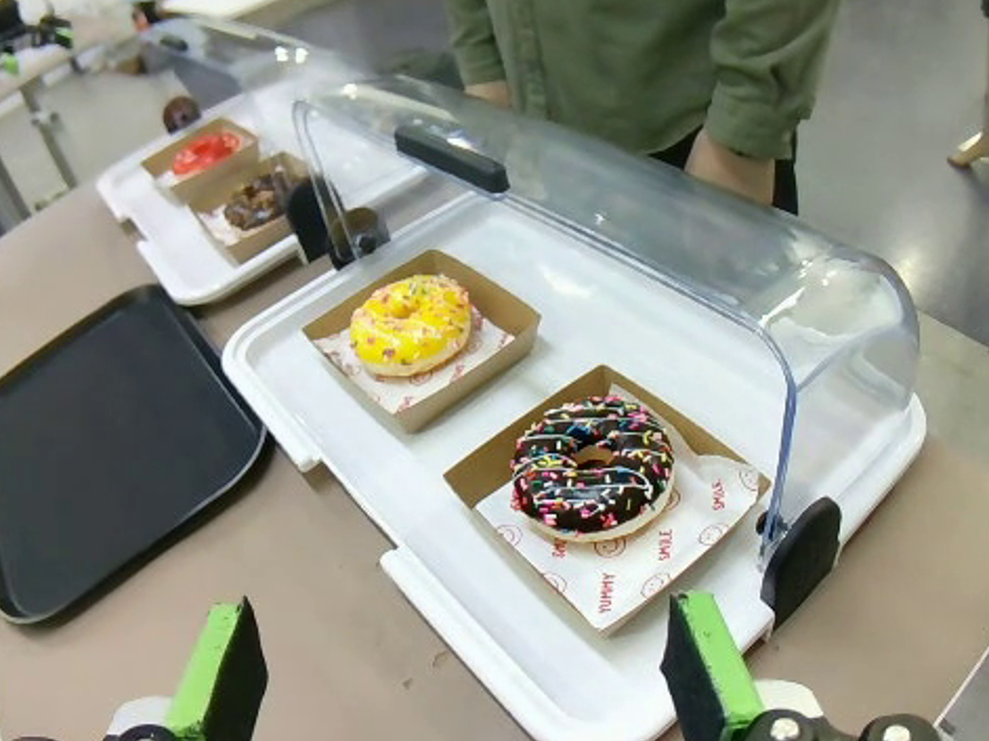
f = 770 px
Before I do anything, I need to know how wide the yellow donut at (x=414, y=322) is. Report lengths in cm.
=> About 8.5 cm, judging by the image.
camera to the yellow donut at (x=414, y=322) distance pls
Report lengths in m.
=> Around 0.518 m.
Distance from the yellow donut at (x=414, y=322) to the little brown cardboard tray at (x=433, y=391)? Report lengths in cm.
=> Roughly 4.9 cm in a straight line.
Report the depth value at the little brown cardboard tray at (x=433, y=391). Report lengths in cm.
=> Estimated at 51.5 cm.
